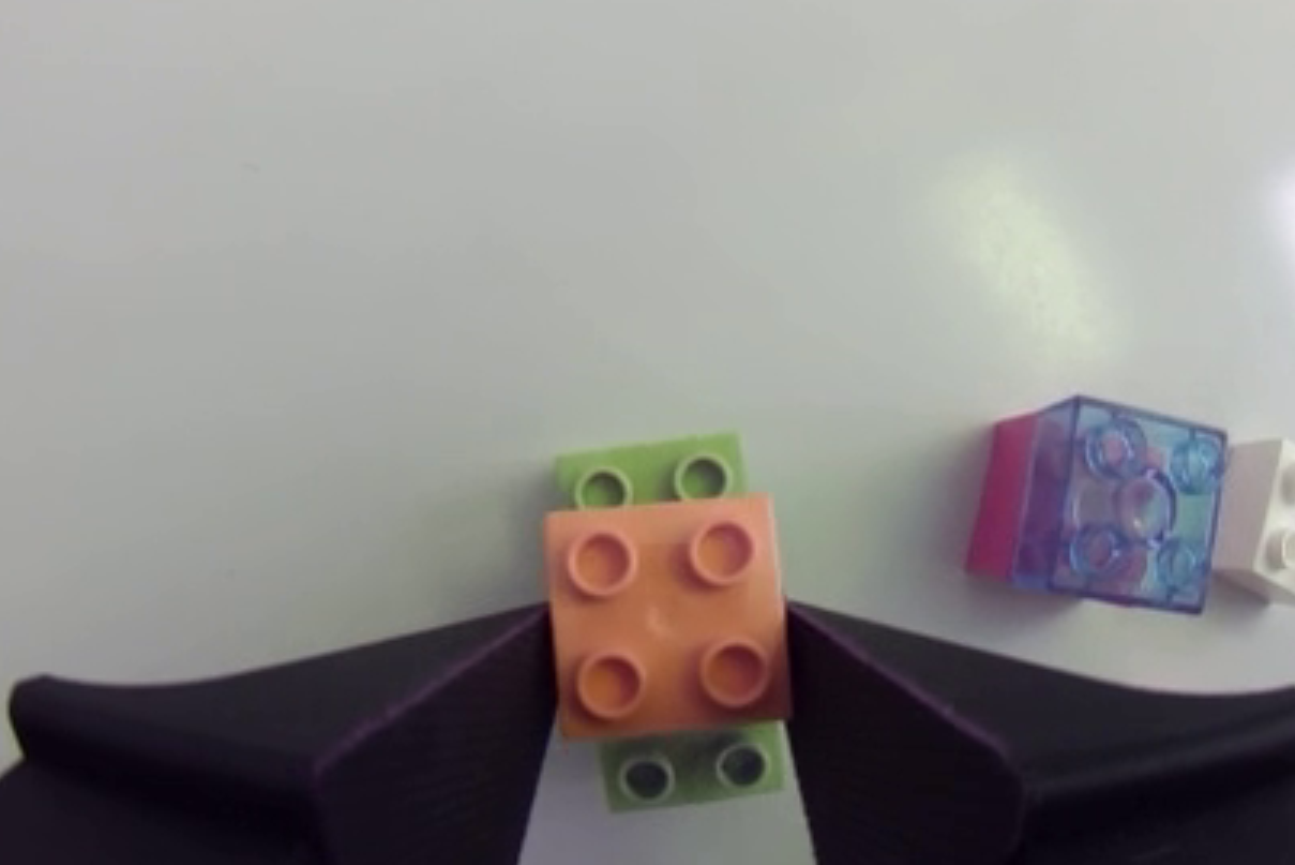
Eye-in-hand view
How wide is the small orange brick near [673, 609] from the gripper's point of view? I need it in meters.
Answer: Best guess: 0.03 meters.
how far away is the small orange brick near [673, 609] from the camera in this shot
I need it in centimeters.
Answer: I'd estimate 10 centimeters.
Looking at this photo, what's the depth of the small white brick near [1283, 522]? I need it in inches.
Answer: Its depth is about 5 inches.
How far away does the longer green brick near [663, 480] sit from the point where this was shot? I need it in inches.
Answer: Looks like 5 inches.
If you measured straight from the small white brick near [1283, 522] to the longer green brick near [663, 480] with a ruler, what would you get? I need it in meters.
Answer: 0.14 meters
